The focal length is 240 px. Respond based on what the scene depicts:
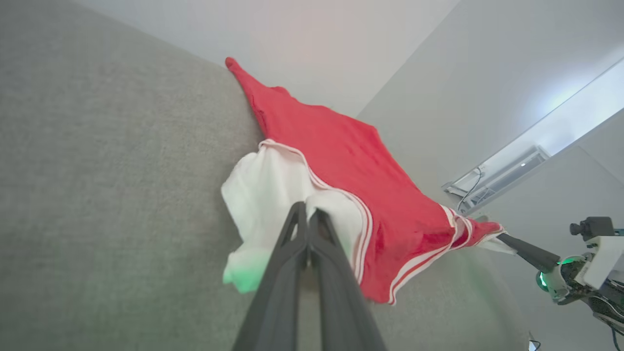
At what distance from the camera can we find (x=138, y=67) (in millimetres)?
226

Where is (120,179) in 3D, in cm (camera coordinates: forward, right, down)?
(14.9, -11.8, 0.7)

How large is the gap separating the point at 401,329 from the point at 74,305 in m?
0.24

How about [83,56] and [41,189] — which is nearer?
[41,189]

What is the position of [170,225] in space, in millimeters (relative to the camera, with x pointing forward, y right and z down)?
(150, -86, 36)

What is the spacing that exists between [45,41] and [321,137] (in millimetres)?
269

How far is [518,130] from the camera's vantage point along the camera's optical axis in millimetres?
1003

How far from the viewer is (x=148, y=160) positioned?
0.17 m

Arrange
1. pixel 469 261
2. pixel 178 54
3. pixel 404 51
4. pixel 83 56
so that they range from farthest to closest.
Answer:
pixel 404 51
pixel 469 261
pixel 178 54
pixel 83 56

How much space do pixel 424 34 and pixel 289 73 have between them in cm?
35.8

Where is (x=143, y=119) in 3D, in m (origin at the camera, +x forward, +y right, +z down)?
(0.188, -0.130, -0.038)

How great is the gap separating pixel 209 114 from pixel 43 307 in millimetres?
179

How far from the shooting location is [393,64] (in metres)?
0.65

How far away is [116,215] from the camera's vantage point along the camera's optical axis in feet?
0.45

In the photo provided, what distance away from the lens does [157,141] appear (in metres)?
0.18

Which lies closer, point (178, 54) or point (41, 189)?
point (41, 189)

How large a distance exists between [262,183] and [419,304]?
21.8 cm

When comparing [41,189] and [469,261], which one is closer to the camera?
[41,189]

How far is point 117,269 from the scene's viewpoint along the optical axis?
0.402ft

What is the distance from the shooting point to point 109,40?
0.23 metres

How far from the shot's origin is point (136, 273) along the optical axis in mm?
126

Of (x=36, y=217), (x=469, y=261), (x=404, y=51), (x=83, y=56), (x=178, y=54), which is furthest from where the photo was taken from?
(x=404, y=51)

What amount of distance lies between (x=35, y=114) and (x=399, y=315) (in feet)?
1.05
